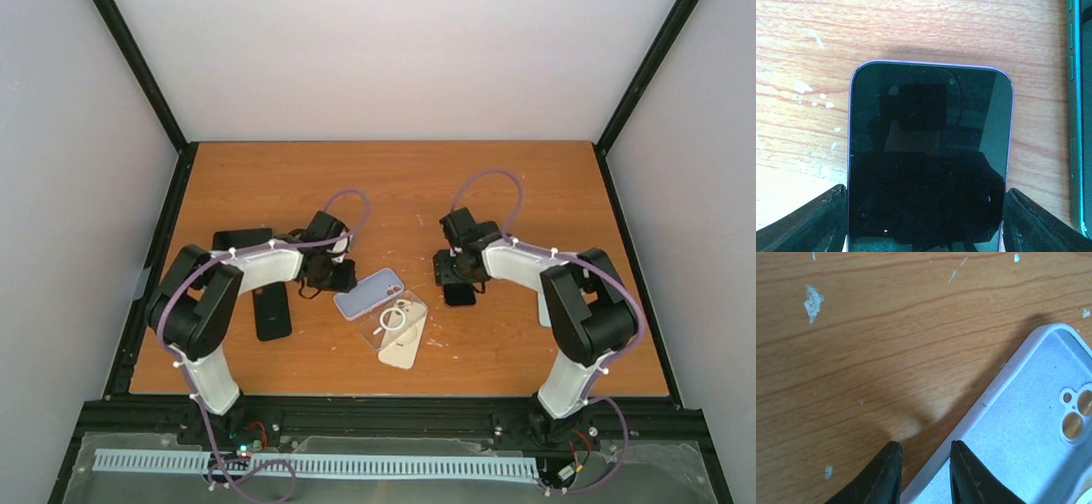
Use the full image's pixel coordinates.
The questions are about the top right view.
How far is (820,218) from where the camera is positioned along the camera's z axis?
0.072 m

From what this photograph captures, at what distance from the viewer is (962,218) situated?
0.090 meters

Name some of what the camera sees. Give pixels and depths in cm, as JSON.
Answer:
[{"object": "phone", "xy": [929, 131], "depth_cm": 8.8}]

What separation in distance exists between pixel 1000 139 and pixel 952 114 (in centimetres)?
2.4

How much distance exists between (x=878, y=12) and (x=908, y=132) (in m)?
0.061

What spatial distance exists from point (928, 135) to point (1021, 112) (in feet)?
0.159

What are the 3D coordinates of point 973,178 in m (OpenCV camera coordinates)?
(0.022, 0.023, 0.090)

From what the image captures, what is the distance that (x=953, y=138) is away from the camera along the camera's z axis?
89mm

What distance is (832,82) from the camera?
0.335 feet

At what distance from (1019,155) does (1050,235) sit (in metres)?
0.046

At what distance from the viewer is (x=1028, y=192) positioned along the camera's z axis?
10.2 centimetres

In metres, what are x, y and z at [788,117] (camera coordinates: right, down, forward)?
(-0.069, -0.005, 0.104)

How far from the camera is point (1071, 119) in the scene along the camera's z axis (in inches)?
3.80

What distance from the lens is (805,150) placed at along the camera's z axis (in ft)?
0.343

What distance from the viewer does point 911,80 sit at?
3.43 inches
